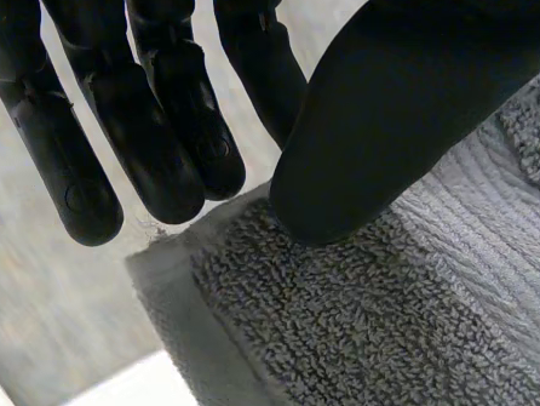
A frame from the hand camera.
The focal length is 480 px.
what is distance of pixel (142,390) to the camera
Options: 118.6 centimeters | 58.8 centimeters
58.8 centimeters
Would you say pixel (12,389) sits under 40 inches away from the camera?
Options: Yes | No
Yes
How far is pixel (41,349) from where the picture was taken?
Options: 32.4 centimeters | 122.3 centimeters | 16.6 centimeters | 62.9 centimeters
62.9 centimeters
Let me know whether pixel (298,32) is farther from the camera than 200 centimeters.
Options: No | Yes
No
